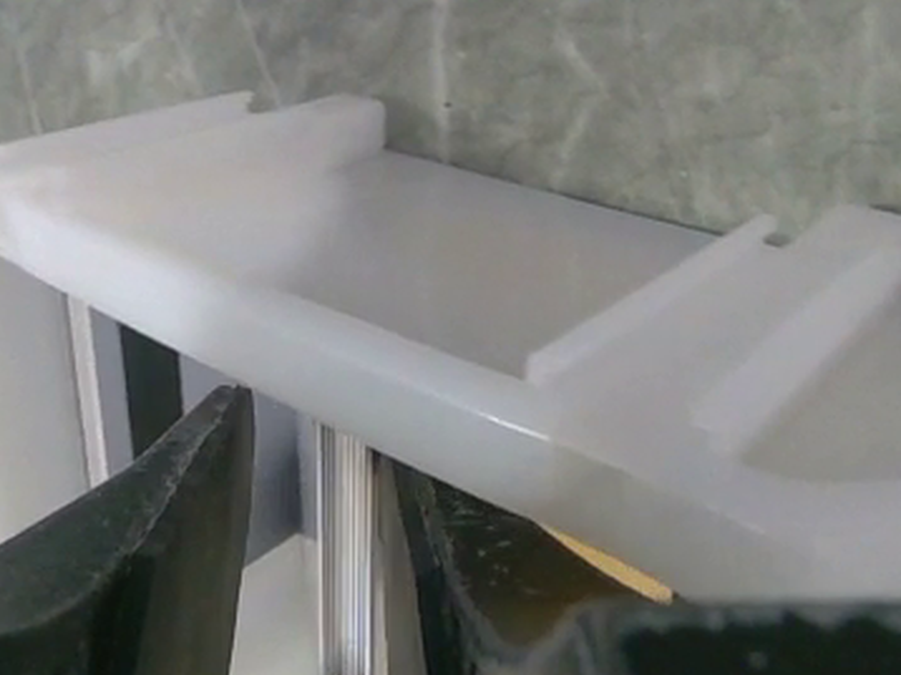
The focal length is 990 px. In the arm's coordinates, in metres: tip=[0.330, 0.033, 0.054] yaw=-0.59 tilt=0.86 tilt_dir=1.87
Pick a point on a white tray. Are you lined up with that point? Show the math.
White tray: pixel (386, 260)
Going straight down, the gripper lands at: (520, 332)
Error right in the image ≈ 0.008 m (measured in the arm's xy plane; from this camera angle, the point appears left of the landing spot)
Error up in the image ≈ 0.028 m
Image right, in the arm's axes = (cos(yaw), sin(yaw)) = (cos(-0.59), sin(-0.59)) = (0.831, -0.556)
Image up, in the arm's axes = (-sin(yaw), cos(yaw)) = (0.556, 0.831)
Move = error right × image right + error up × image up = 0.008 × (0.831, -0.556) + 0.028 × (0.556, 0.831) = (0.022, 0.019) m
New position = tip + move = (0.330, 0.033) + (0.022, 0.019) = (0.352, 0.052) m
Distance to move = √(0.022² + 0.019²) = 0.029 m
Lined up (within 0.02 m)? 0.029 ≥ 0.02, so no
